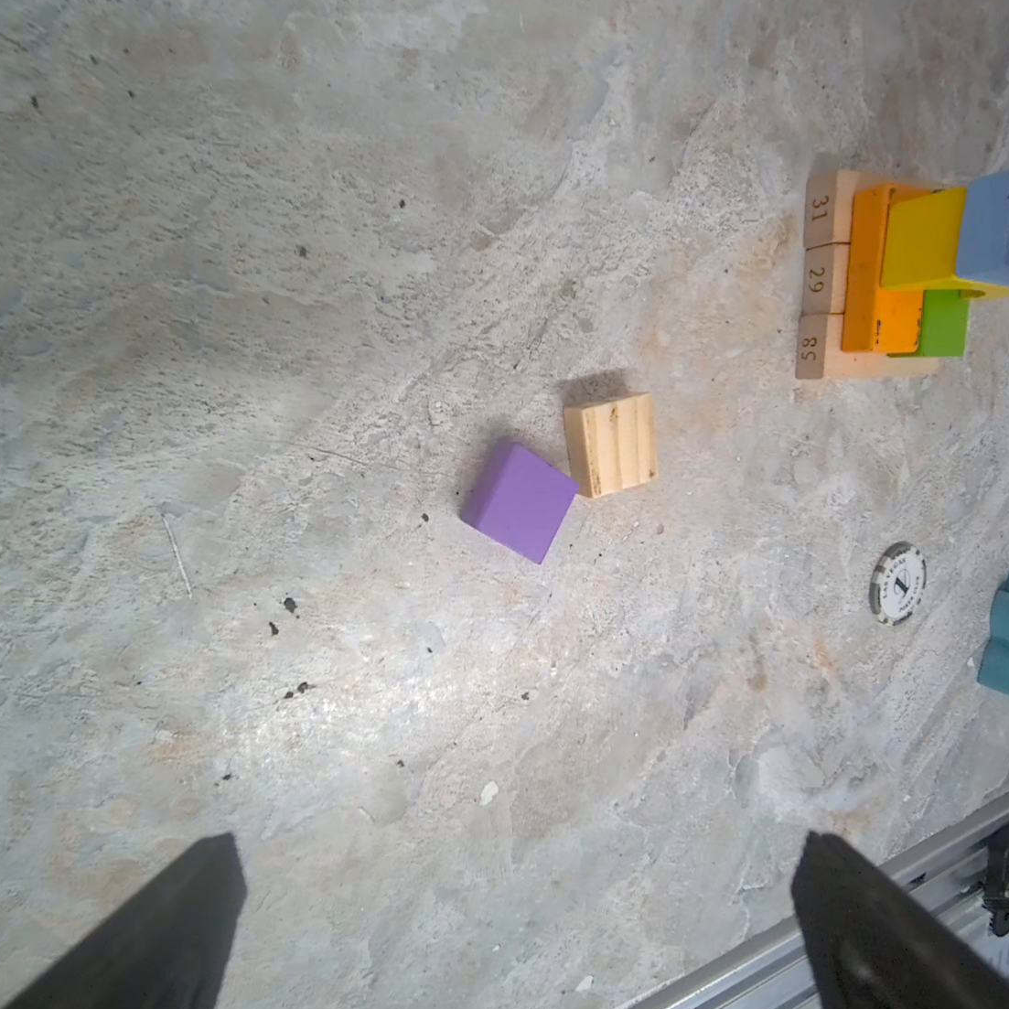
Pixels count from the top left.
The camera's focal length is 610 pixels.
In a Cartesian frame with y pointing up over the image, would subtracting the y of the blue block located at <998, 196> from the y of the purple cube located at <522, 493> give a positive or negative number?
negative
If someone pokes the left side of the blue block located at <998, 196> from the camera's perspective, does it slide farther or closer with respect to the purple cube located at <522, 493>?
farther
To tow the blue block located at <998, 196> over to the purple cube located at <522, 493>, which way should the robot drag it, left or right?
left
